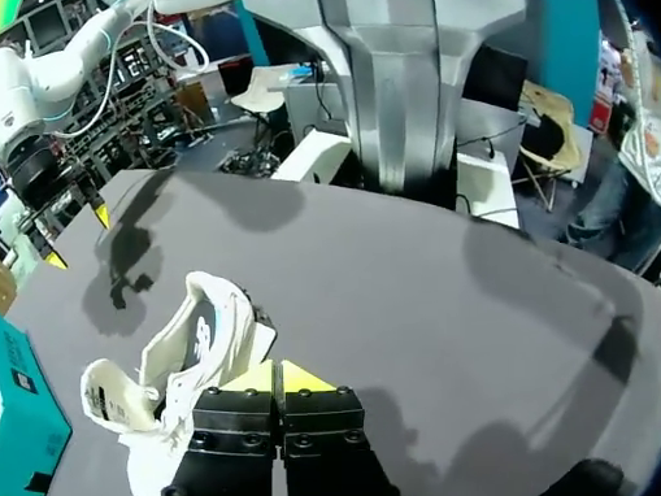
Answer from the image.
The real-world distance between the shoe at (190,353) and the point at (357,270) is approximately 239 mm.
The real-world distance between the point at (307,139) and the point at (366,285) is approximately 880 mm.
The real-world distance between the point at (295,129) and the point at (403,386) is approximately 1245 mm.
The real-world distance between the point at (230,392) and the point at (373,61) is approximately 663 mm.
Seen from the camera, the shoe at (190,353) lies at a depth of 263 mm.
